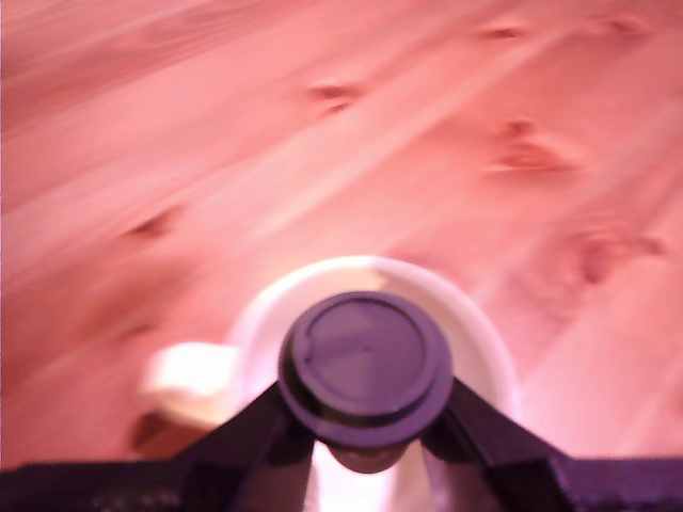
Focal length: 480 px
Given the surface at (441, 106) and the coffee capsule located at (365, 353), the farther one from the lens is the surface at (441, 106).
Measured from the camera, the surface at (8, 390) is 20cm away.
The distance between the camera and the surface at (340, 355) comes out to 10cm.
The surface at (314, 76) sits 33cm from the camera.
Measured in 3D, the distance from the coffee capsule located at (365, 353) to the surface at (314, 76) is 27cm.
